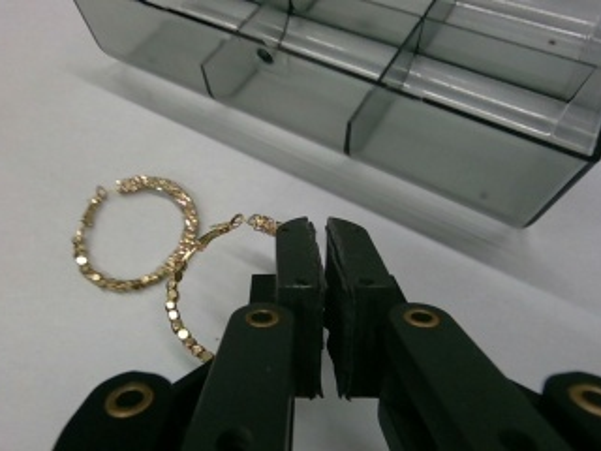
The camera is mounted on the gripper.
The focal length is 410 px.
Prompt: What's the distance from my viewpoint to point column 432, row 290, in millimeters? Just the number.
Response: 127

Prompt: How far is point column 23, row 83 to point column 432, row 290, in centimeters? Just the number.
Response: 19.4

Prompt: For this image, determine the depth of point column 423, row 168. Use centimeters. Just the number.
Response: 13.0

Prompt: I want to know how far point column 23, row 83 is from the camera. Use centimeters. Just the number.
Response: 17.9

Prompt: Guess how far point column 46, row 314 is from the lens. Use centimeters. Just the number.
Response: 12.5

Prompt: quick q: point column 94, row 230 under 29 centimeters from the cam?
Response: yes

